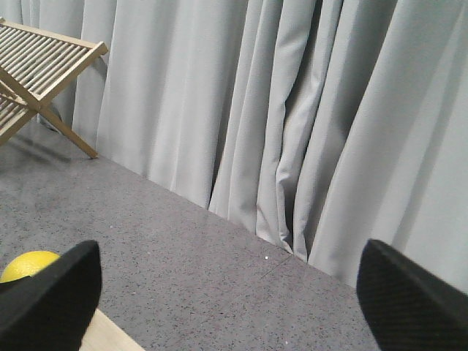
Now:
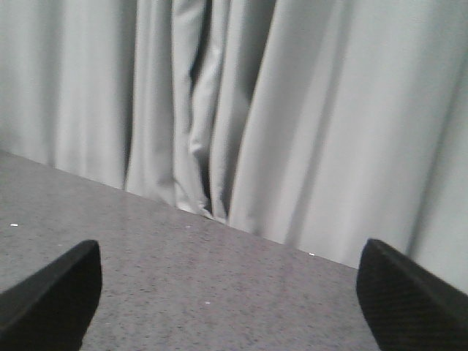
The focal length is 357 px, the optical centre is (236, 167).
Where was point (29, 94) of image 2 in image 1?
[135, 111]
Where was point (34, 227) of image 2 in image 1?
[128, 235]
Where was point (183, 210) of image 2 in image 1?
[262, 239]
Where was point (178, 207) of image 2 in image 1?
[258, 235]
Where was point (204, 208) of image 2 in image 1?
[284, 240]
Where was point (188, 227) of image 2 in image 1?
[267, 255]
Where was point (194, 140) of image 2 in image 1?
[283, 169]
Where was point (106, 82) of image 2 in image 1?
[204, 106]
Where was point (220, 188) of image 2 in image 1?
[304, 222]
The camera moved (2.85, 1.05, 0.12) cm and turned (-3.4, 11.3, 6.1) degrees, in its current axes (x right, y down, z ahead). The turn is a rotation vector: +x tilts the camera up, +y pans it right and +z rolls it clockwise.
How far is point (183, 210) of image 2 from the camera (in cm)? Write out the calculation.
Same point in image 1: (262, 239)
Lens distortion: small
Without the rotation = (262, 239) rotated by (3.4, -11.3, -6.1) degrees = (198, 218)
Disparity in x = 198 - 183 = 15 px
Pixels from centre = 198 - 236 = -38 px
Depth = (focal length · move right - pixels from centre · move ahead) / disparity = (357 · 2.85 - (-38) · 0.12) / 15 = (1017.45 - (-4.56)) / 15 = 1022.01 / 15 = 68.1 cm
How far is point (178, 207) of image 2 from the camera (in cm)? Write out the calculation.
Same point in image 1: (258, 235)
Lens distortion: small
Without the rotation = (258, 235) rotated by (3.4, -11.3, -6.1) degrees = (193, 215)
Disparity in x = 193 - 178 = 15 px
Pixels from centre = 193 - 236 = -43 px
Depth = (focal length · move right - pixels from centre · move ahead) / disparity = (357 · 2.85 - (-43) · 0.12) / 15 = (1017.45 - (-5.16)) / 15 = 1022.61 / 15 = 68.2 cm
